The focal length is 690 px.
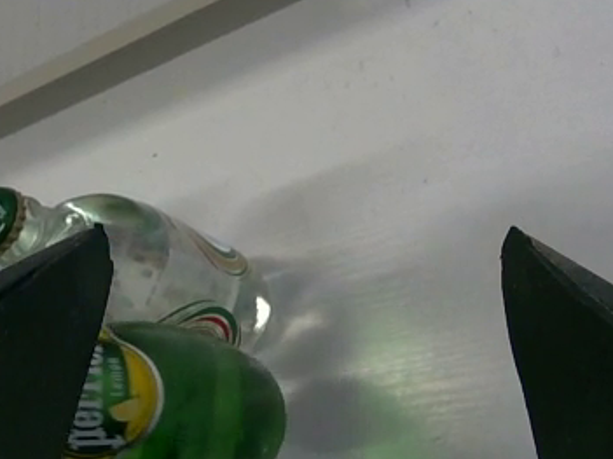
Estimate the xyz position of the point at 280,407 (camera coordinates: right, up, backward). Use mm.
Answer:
(-11, -76, -304)

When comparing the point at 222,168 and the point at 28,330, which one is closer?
the point at 28,330

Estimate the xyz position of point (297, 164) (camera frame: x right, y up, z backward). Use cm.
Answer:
(-0.5, 3.9, -40.7)

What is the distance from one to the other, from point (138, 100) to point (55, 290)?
15.15 inches

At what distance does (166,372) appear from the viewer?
250mm

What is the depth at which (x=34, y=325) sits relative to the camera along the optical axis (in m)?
0.117

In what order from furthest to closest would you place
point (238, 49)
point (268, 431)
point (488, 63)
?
1. point (238, 49)
2. point (488, 63)
3. point (268, 431)

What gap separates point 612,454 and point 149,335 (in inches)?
7.51

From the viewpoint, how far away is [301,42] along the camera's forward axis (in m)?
0.436

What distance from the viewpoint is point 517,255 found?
13.8 centimetres

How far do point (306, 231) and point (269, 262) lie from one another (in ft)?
0.091

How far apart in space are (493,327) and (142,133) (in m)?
0.275

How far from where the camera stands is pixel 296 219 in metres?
0.396

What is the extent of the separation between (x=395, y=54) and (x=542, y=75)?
8.8 centimetres

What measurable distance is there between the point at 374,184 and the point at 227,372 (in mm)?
149

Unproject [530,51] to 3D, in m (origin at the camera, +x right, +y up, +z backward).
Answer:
(0.121, 0.096, -0.360)

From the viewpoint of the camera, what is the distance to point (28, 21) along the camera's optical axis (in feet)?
1.538

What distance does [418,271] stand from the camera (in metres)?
0.351

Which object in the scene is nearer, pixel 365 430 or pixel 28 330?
pixel 28 330

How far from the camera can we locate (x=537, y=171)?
33.9 centimetres

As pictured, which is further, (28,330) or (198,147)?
(198,147)

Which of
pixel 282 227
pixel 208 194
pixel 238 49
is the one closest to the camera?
pixel 282 227

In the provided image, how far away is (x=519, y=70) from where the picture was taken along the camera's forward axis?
1.178 ft
